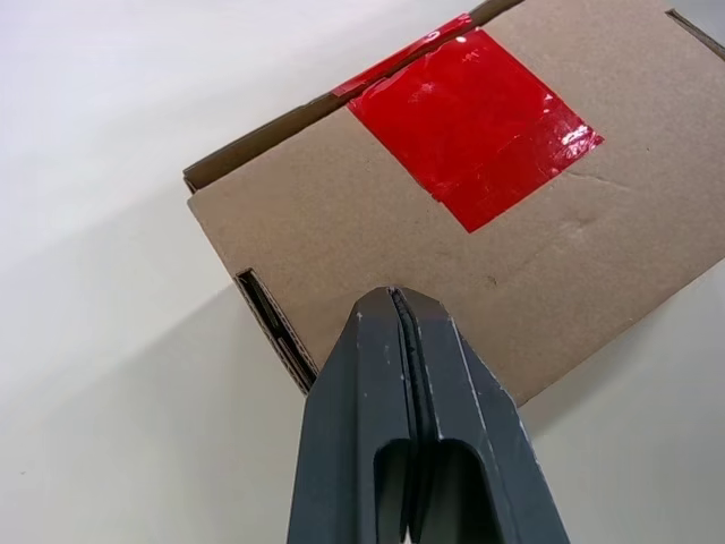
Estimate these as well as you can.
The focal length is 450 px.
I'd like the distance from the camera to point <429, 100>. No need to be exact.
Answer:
About 5 in.
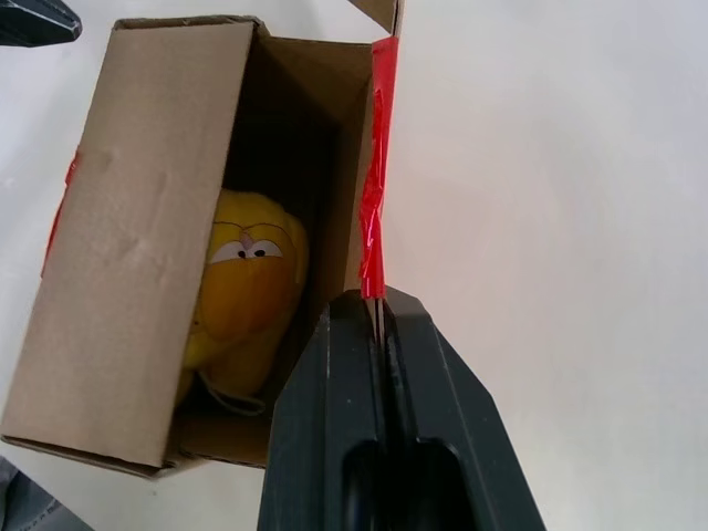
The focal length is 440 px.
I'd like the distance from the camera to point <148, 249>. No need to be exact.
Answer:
About 5 in.
